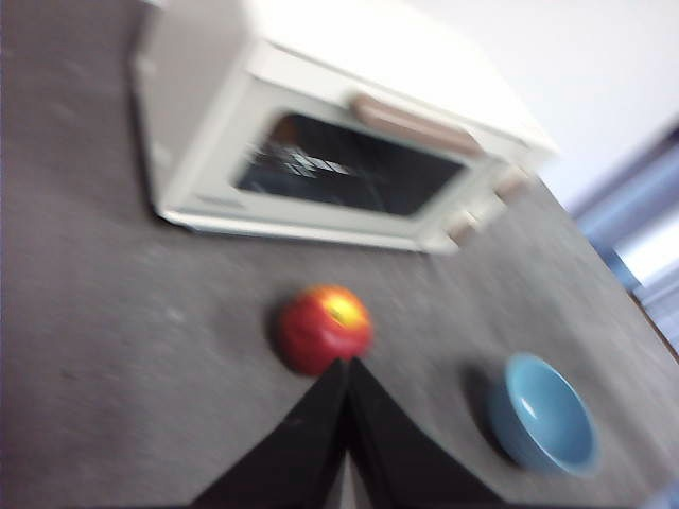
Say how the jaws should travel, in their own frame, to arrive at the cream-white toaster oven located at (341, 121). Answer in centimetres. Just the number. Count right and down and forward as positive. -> (-0.6, -3.8, 27.3)
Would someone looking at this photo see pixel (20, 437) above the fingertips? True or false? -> False.
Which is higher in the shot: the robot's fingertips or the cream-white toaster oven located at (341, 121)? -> The cream-white toaster oven located at (341, 121).
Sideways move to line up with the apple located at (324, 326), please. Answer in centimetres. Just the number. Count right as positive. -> -1.9
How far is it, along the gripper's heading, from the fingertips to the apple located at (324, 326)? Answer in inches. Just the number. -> 8.8
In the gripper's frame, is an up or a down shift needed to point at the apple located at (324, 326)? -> down
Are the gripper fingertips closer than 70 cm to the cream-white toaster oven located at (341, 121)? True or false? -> True.
